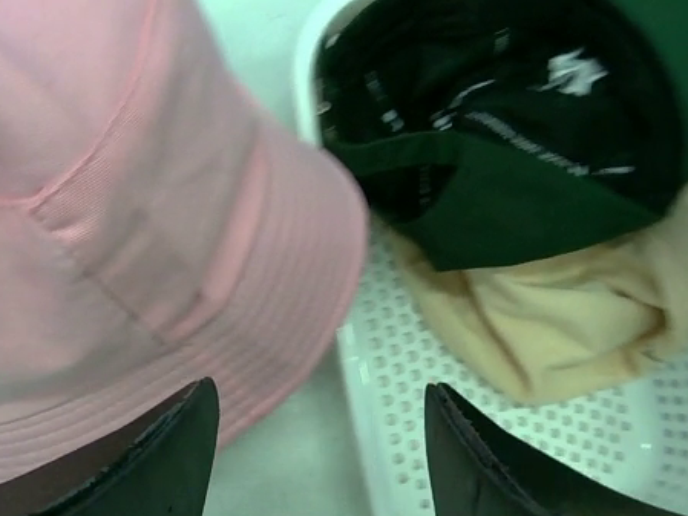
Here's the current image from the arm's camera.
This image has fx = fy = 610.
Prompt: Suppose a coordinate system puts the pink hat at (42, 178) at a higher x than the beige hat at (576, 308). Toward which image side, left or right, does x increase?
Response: left

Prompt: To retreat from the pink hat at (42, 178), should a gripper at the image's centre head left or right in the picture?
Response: right

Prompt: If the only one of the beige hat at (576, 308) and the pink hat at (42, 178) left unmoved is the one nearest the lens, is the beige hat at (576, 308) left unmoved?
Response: no

